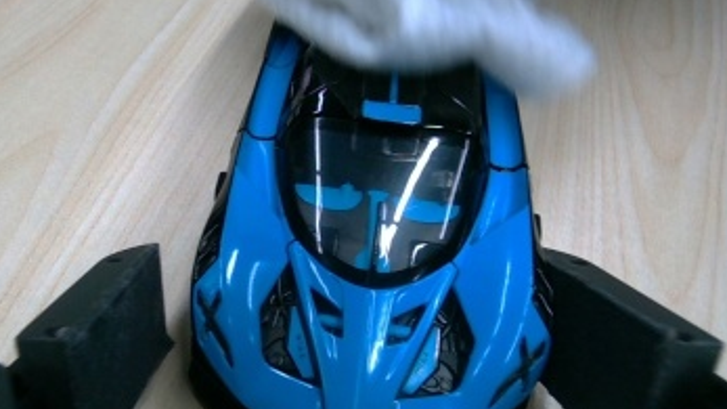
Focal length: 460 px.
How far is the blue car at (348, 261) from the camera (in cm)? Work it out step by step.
Real size ≈ 6.2 cm
Endpoints: (203, 232), (548, 302)
Size in pixels = √((548 - 203)² + (302 - 232)²) = 352 px
Depth = focal length · real size / size in pixels = 460 · 6.2 / 352 = 8.1 cm
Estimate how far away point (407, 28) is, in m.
0.081
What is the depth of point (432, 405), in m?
0.072
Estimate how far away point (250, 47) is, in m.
0.149
